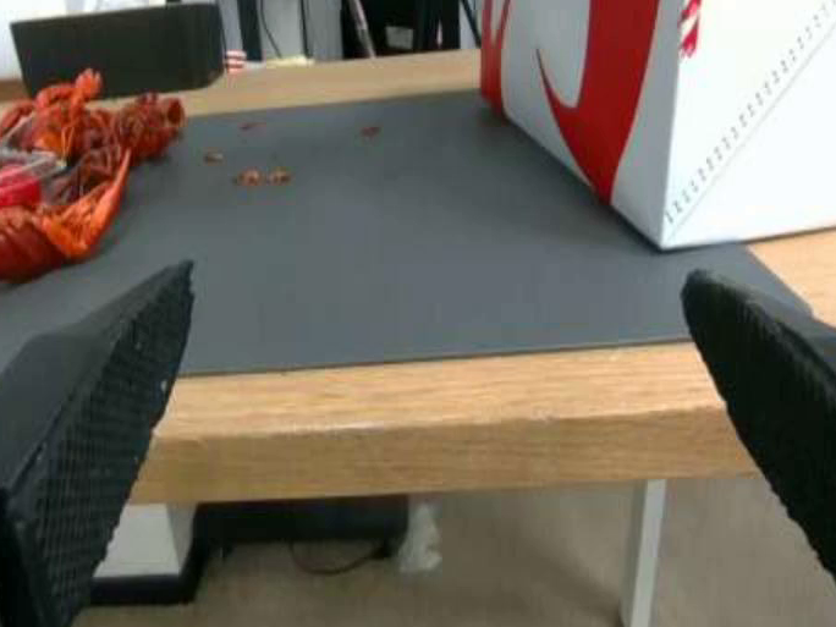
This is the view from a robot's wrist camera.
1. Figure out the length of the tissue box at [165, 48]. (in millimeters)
~245 mm.
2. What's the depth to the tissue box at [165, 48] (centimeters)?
~73.7 cm.
